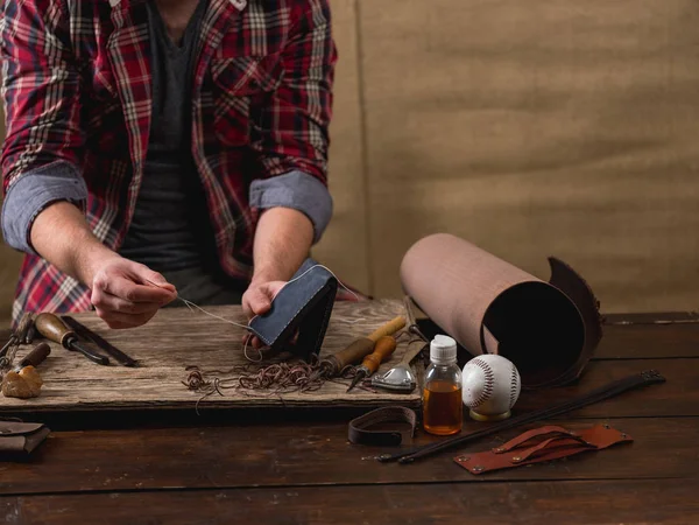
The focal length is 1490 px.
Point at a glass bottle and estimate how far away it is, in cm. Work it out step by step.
Pixel: (443, 389)
Edge pixels: (443, 335), (443, 434)
Apparent size = 434 - 335 = 99 px
True size ≈ 11.9 cm
Distance from the camera = focal length × true size / apparent size = 1490 × 11.9 / 99 = 179.1 cm
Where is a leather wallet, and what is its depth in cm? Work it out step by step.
Pixel: (299, 312)
Edge pixels: (275, 350), (325, 268)
Apparent size = √((325 - 275)² + (350 - 268)²) = 96 px
True size ≈ 12.4 cm
Distance from the camera = focal length × true size / apparent size = 1490 × 12.4 / 96 = 192.5 cm
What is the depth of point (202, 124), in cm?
232.9
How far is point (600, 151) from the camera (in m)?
2.82
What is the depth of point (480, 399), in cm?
181.7
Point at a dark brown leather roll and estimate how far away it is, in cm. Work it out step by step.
Pixel: (506, 308)
Edge pixels: (403, 259), (592, 350)
Apparent size = √((592 - 403)² + (350 - 259)²) = 210 px
True size ≈ 28.4 cm
Distance from the camera = focal length × true size / apparent size = 1490 × 28.4 / 210 = 201.5 cm
